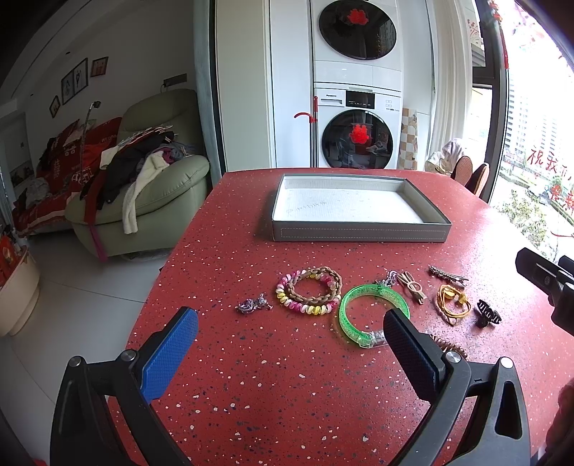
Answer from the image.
Give the depth of the green armchair near <143, 200> relative to the camera. Give it in millimetres. No need to be exact. Approx. 884 mm
Depth of the empty grey tray near <358, 235> from the viewer in millimetres? No need to be exact. Approx. 312 mm
Does pixel <182, 372> lie farther from the camera than the silver brooch near <253, 304>? Write 1 for yes and 0 for no. 0
For this image, determine the depth of pixel <397, 162>. Give it in millimetres. No need to be exact. Approx. 1418 mm
For my depth test, please say which of pixel <333, 392> and pixel <291, 117> is the farther object. Pixel <291, 117>
Can you tell me whether pixel <163, 237> or pixel <165, 345> is closer to the camera? Pixel <165, 345>
Give me the direct distance from the empty grey tray near <358, 235> to the green armchair near <143, 200>. Give it in millimetres. No need to be exact. Approx. 1008 mm
